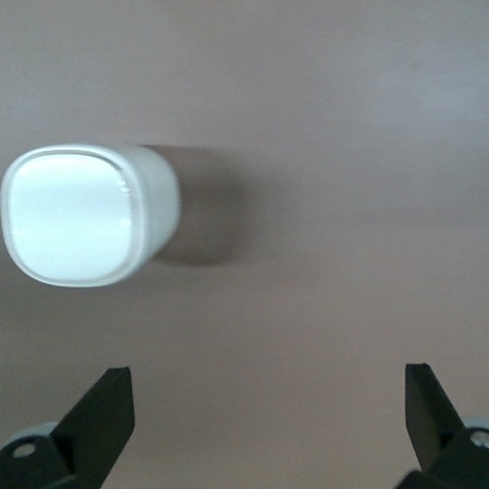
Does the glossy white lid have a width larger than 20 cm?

nope

